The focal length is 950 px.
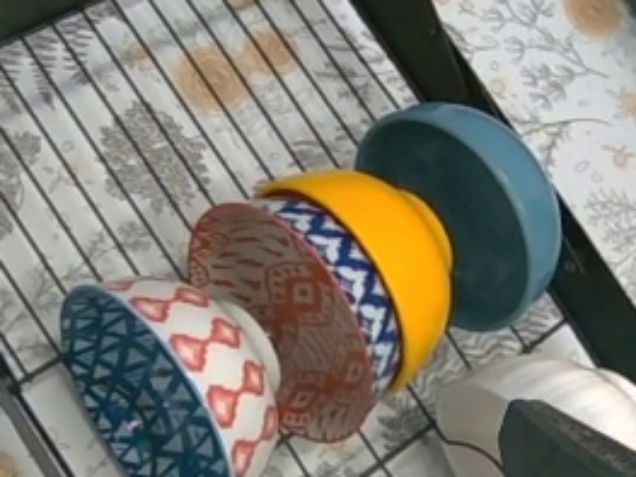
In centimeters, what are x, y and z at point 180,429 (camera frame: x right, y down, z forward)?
(-6.1, 8.5, 41.2)

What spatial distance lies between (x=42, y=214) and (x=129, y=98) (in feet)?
0.266

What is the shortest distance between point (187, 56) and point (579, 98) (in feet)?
0.810

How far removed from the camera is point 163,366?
40.4 cm

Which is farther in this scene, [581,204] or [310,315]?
[581,204]

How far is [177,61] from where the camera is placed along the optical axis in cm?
51.9

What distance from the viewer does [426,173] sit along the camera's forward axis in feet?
1.483

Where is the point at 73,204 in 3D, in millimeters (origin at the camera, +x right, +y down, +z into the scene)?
(-124, -17, 474)

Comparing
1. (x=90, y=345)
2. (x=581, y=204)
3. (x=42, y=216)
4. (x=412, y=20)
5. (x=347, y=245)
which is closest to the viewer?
(x=347, y=245)

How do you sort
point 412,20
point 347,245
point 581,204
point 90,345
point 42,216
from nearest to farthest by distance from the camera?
point 347,245 → point 90,345 → point 42,216 → point 412,20 → point 581,204

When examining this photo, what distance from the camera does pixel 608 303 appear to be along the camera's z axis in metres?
0.493

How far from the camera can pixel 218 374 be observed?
34.7cm

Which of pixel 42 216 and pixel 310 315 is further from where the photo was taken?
pixel 42 216

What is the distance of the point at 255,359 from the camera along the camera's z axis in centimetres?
36.6

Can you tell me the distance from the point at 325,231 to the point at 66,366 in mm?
137

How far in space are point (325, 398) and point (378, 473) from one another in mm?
96

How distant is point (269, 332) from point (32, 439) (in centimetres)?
11.3

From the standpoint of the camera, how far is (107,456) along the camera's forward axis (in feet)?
1.444

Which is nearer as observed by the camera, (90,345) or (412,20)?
(90,345)

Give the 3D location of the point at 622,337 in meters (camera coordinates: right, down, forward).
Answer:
(0.154, 0.051, 0.495)

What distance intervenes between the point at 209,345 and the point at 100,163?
0.564 ft

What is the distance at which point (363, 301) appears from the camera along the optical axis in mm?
378

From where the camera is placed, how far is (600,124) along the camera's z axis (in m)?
0.606
